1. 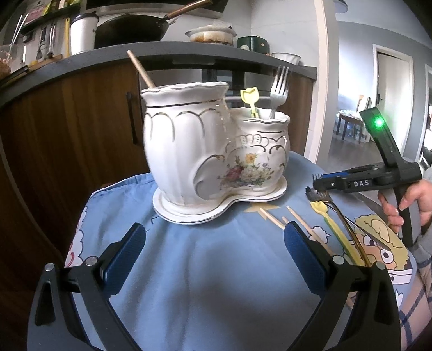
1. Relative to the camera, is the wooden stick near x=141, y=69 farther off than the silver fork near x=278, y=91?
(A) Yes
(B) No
(B)
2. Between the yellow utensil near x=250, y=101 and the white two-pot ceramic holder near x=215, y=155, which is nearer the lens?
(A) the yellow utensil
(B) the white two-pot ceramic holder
(B)
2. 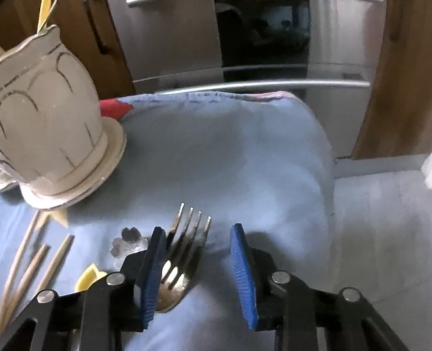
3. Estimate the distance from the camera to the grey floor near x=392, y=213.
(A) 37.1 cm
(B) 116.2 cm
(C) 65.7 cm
(C)
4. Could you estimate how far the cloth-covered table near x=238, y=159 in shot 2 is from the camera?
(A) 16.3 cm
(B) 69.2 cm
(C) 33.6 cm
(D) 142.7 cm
(A)
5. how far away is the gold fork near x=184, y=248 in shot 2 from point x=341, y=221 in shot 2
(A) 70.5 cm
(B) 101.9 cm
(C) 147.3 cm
(A)
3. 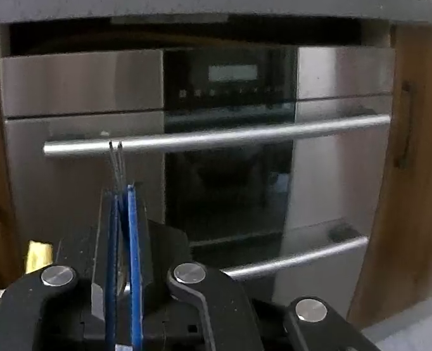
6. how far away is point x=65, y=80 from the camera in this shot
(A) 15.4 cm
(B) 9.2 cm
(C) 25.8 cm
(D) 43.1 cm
(D)
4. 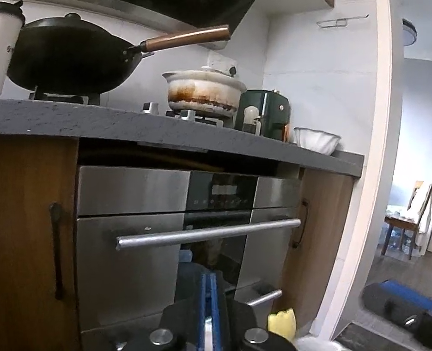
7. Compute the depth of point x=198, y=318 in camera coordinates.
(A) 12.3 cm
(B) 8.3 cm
(B)
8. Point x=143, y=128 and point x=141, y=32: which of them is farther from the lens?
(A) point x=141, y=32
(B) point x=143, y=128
(A)
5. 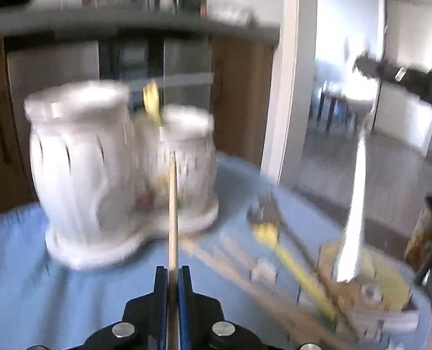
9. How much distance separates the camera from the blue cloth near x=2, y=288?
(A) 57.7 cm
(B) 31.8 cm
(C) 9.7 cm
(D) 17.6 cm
(D)
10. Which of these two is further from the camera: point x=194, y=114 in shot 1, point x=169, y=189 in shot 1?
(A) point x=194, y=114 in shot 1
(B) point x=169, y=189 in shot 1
(B)
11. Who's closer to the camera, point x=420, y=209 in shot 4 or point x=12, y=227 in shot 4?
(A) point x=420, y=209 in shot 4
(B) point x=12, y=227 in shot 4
(B)
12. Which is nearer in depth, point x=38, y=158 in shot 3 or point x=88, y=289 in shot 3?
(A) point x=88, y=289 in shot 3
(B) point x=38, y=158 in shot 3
(A)
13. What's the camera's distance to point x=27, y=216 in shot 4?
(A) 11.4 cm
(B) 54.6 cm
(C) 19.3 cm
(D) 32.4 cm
(D)
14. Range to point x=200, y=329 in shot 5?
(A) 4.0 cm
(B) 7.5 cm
(B)
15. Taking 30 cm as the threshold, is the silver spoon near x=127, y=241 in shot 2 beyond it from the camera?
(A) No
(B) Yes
(A)
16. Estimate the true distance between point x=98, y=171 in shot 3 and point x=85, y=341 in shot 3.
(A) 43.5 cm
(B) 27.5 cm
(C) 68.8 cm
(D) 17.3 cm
(A)
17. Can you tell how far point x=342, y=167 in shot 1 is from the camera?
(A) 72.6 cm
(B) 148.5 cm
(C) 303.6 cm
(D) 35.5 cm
(B)
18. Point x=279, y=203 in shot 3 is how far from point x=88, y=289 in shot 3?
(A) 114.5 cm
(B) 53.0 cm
(B)
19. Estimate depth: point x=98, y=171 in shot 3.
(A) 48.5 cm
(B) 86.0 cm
(A)
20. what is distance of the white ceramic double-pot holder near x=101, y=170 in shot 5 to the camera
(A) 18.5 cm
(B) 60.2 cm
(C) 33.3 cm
(A)
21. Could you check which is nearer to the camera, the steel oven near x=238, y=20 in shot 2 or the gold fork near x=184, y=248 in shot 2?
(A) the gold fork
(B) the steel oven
(A)
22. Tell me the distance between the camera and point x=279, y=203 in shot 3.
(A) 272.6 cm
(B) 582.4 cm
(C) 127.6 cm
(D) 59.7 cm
(D)
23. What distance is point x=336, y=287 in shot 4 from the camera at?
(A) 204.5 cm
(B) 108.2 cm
(B)
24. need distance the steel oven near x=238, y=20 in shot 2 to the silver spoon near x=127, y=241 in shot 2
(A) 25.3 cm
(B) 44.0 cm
(B)
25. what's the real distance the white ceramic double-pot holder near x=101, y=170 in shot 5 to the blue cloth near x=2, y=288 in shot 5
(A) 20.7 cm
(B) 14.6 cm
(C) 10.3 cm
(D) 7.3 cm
(B)
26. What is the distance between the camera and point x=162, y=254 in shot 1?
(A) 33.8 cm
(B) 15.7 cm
(B)
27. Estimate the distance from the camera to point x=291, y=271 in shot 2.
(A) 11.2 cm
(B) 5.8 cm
(A)
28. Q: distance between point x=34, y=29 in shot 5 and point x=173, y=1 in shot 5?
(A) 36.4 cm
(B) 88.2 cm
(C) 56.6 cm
(B)
